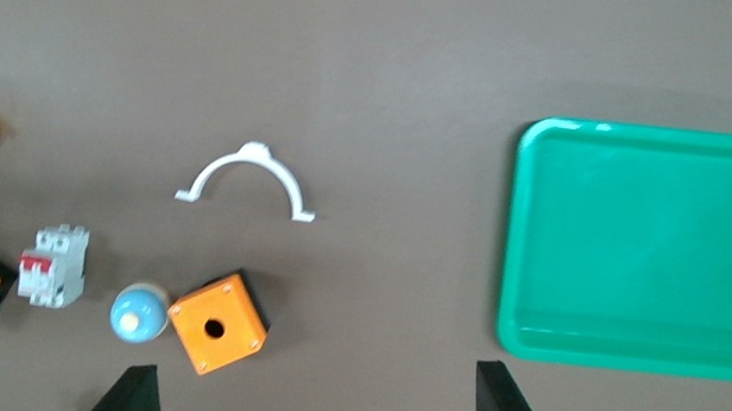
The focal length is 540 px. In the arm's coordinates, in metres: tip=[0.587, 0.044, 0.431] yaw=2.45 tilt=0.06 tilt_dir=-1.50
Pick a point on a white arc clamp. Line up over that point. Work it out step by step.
White arc clamp: pixel (255, 152)
Spot straight below the gripper: (356, 201)
Offset right in the picture ≈ -0.107 m
Offset up in the picture ≈ 0.056 m
Picture right, in the arm's axes = (cos(yaw), sin(yaw)) = (cos(2.45), sin(2.45)) = (-0.770, 0.638)
Picture up, in the arm's axes = (-sin(yaw), cos(yaw)) = (-0.638, -0.770)
Move = offset right × picture right + offset up × picture up = -0.107 × (-0.770, 0.638) + 0.056 × (-0.638, -0.770) = (0.047, -0.111) m
Goal = tip + move = (0.587, 0.044) + (0.047, -0.111) = (0.634, -0.067) m
Length of the move = √(0.047² + (-0.111)²) = 0.121 m
Already lined up (within 0.02 m)? 0.121 ≥ 0.02, so no
